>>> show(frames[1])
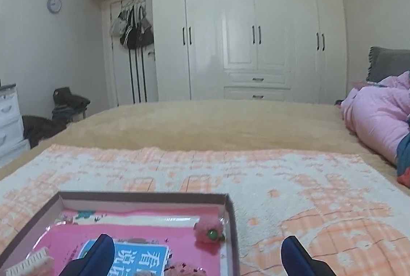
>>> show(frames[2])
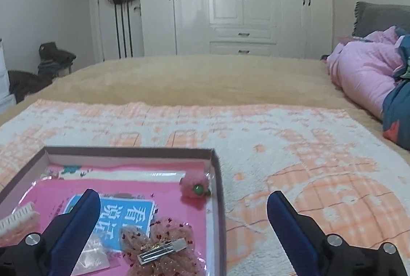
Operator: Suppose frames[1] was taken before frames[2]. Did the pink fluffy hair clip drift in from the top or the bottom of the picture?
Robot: the bottom
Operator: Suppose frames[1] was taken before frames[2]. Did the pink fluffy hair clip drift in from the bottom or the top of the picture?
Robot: the bottom
